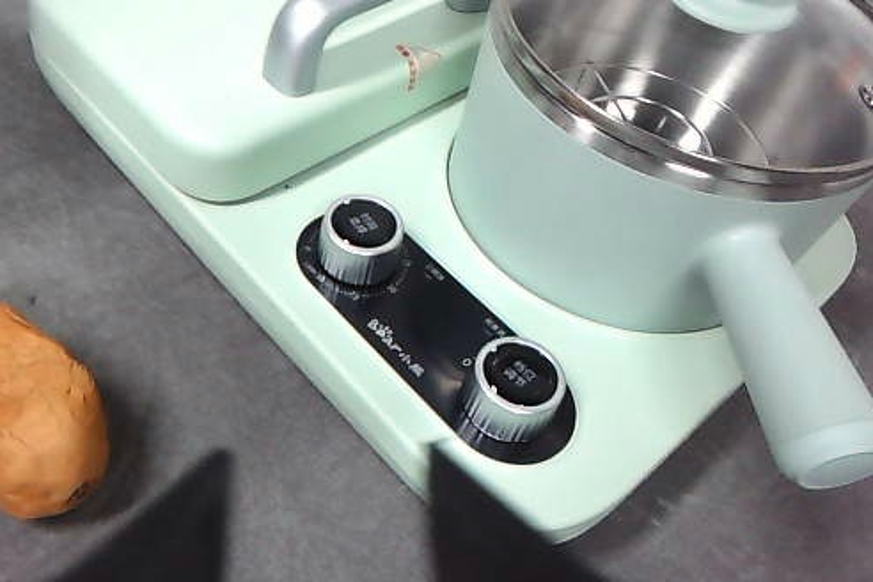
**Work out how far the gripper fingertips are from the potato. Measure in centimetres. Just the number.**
19.8

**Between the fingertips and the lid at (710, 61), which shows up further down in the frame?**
The fingertips

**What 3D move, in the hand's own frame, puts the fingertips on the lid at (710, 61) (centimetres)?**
right 13.5, then up 4.2, then forward 18.7

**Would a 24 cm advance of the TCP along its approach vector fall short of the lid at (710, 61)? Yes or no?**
No

